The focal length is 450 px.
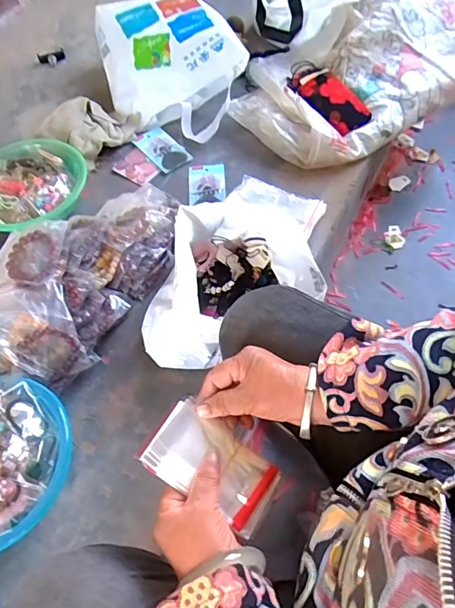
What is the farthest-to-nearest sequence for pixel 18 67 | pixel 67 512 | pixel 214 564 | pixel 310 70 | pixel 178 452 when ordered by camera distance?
1. pixel 18 67
2. pixel 310 70
3. pixel 67 512
4. pixel 178 452
5. pixel 214 564

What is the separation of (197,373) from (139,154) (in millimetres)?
547

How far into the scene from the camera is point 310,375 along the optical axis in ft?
1.304

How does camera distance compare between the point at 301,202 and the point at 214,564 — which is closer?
the point at 214,564

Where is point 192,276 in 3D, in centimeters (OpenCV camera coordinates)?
(-5.1, -4.0, 65.1)

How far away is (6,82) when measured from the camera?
120.7 cm

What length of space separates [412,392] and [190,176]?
72.9 cm

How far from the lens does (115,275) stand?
752 millimetres

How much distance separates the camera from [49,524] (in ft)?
2.031

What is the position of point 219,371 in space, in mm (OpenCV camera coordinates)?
(-8, 64, 421)

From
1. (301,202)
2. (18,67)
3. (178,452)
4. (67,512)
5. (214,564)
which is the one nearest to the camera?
(214,564)

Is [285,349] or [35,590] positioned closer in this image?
[35,590]

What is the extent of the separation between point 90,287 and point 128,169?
36.7 centimetres

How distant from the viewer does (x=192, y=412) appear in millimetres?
420

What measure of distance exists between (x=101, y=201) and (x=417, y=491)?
846 millimetres

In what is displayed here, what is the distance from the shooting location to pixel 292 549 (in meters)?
0.746

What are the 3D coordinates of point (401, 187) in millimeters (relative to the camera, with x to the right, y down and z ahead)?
(455, -304, 1159)

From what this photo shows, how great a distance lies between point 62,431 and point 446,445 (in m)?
0.537

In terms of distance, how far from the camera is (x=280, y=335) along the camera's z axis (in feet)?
1.503

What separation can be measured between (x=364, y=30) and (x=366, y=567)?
114.0 cm

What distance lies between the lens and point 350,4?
1.032m

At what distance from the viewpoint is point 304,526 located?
76.1 cm

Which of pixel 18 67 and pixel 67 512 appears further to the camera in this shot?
pixel 18 67
